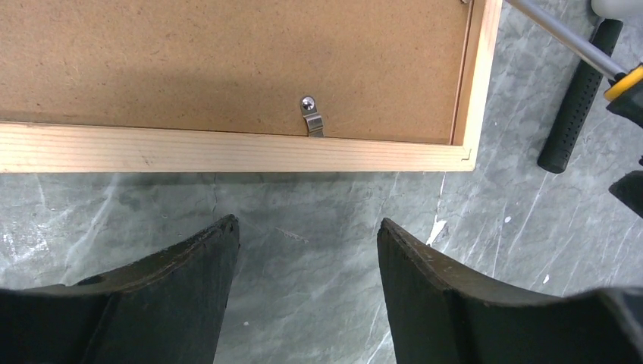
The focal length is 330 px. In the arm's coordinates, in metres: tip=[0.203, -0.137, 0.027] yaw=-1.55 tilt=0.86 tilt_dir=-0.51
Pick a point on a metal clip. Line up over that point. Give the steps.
Metal clip: pixel (308, 106)
Going straight down, the gripper lands at: (289, 212)
Offset right in the image ≈ 0.005 m
Offset up in the image ≈ 0.052 m
Image right, in the arm's axes = (cos(yaw), sin(yaw)) = (cos(-1.55), sin(-1.55)) = (0.021, -1.000)
Image up, in the arm's axes = (-sin(yaw), cos(yaw)) = (1.000, 0.021)
Move = offset right × image right + offset up × image up = 0.005 × (0.021, -1.000) + 0.052 × (1.000, 0.021) = (0.052, -0.004) m
New position = tip + move = (0.203, -0.137) + (0.052, -0.004) = (0.255, -0.141) m
Distance to move = √(0.052² + (-0.004)²) = 0.052 m
Already lined up (within 0.02 m)? 0.052 ≥ 0.02, so no
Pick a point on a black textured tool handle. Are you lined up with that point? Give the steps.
Black textured tool handle: pixel (585, 80)
Going straight down, the gripper lands at: (289, 212)
Offset right in the image ≈ 0.247 m
Offset up in the image ≈ 0.082 m
Image right, in the arm's axes = (cos(yaw), sin(yaw)) = (cos(-1.55), sin(-1.55)) = (0.021, -1.000)
Image up, in the arm's axes = (-sin(yaw), cos(yaw)) = (1.000, 0.021)
Move = offset right × image right + offset up × image up = 0.247 × (0.021, -1.000) + 0.082 × (1.000, 0.021) = (0.087, -0.245) m
New position = tip + move = (0.203, -0.137) + (0.087, -0.245) = (0.290, -0.382) m
Distance to move = √(0.087² + (-0.245)²) = 0.260 m
Lined up (within 0.02 m)? 0.260 ≥ 0.02, so no
